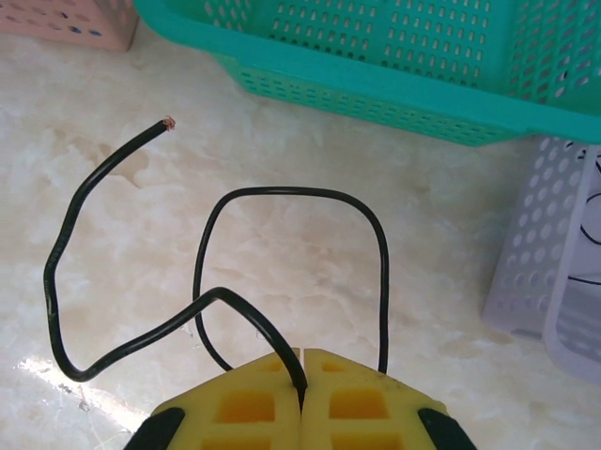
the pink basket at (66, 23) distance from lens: 25.4 centimeters.
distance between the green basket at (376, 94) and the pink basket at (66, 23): 22.9 centimeters.
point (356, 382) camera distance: 7.3 centimeters.
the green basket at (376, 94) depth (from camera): 16.9 centimeters.
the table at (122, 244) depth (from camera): 25.8 centimeters.
